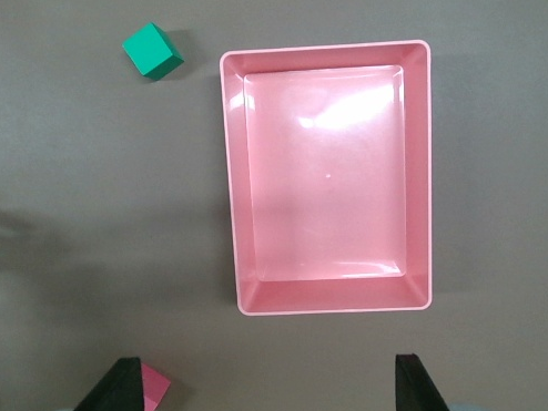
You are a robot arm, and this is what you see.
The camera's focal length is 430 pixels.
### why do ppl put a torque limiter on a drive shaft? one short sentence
It slips or disconnects under overload so the drivetrain isn't damaged.

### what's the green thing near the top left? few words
a small green block

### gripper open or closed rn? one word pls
Open

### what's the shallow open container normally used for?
holding or sorting small items

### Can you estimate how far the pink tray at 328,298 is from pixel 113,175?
~36 centimetres.

